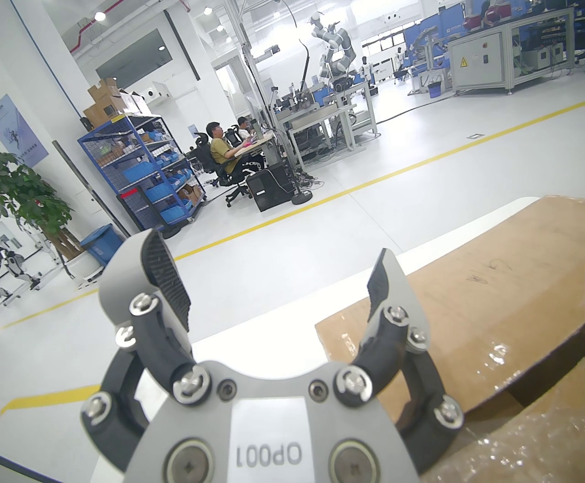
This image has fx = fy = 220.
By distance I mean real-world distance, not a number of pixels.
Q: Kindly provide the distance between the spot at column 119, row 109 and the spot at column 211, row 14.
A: Around 11.3 feet.
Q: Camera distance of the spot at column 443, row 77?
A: The camera is 13.3 feet from the spot at column 443, row 77.
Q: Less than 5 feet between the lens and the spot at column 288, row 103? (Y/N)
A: N
